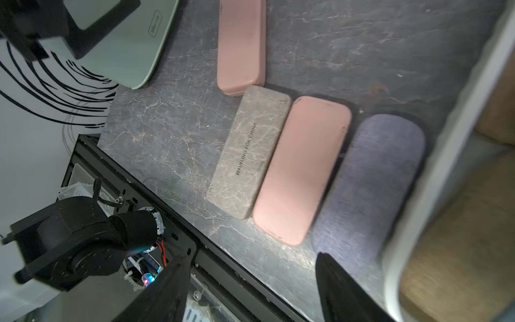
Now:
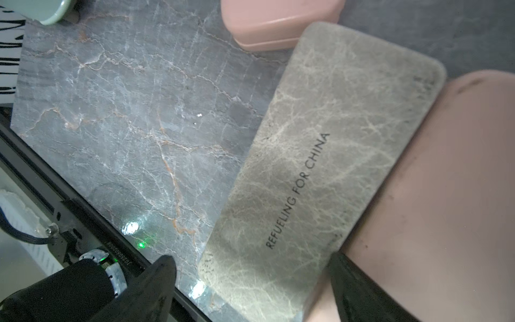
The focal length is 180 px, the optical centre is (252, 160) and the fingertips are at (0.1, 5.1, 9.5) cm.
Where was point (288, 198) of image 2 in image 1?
[243, 151]
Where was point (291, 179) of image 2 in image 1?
[244, 143]
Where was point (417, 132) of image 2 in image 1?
[285, 119]
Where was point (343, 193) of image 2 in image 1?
[263, 145]
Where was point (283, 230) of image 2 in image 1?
[242, 165]
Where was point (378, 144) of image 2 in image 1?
[272, 124]
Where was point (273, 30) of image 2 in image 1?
[236, 88]
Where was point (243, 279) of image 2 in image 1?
[227, 193]
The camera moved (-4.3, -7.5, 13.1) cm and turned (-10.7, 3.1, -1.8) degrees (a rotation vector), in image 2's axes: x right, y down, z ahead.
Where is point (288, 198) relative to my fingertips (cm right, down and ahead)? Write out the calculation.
Match in image 1: (243, 151)
Lens distortion: small
Without the rotation = (243, 151) rotated by (10.7, -3.1, 1.8) degrees = (234, 116)
Shift in y = 116 - 198 = -82 px
Pixels from centre = 116 - 160 = -44 px
Depth = (focal length · move down - pixels from centre · move ahead) / shift = (180 · (-7.5) - (-44) · 13.1) / (-82) = (-1350 - (-576.4)) / (-82) = -773.6 / (-82) = 9.4 cm
Right of the camera = (x - centre x) · depth / focal length = (288 - 252) · 9.4 / 180 = 1.9 cm
Down from the camera = (y - centre y) · depth / focal length = (198 - 160) · 9.4 / 180 = 2.0 cm
Offset = (right, down, depth) - fingertips = (1.9, 2.0, 9.4) - (0.1, 5.1, 9.5) = (1.8, -3.1, -0.1) cm
Between the fingers? no
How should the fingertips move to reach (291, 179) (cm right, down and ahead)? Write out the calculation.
Match in image 1: (244, 143)
Lens distortion: small, but non-square pixels can throw off triangulation
Estimated depth ≈ 9.6 cm
Right of the camera = (x - centre x) · depth / focal length = (291 - 252) · 9.6 / 180 = 2.1 cm
Down from the camera = (y - centre y) · depth / focal length = (179 - 160) · 9.6 / 180 = 1.0 cm
Offset = (right, down, depth) - fingertips = (2.1, 1.0, 9.6) - (0.1, 5.1, 9.5) = (2.0, -4.1, 0.1) cm
Between the fingers? no
